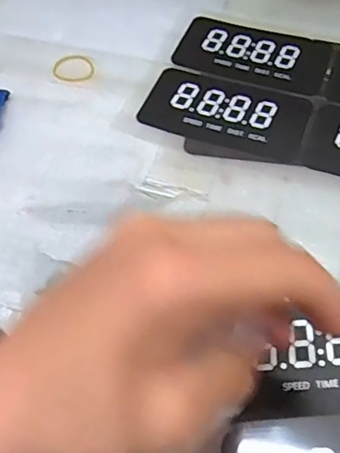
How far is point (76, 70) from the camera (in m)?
0.378
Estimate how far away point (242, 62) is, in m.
0.385
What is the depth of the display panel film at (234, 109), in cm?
35.3
